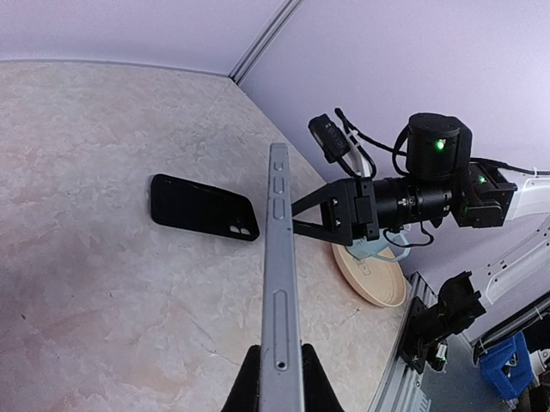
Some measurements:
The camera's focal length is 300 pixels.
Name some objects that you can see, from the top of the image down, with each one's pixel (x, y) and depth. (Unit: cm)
1. black phone case: [177, 202], 36.3 cm
2. light blue cup: [361, 249], 52.6 cm
3. beige plate: [380, 282], 54.7 cm
4. blue plastic bin: [491, 364], 57.0 cm

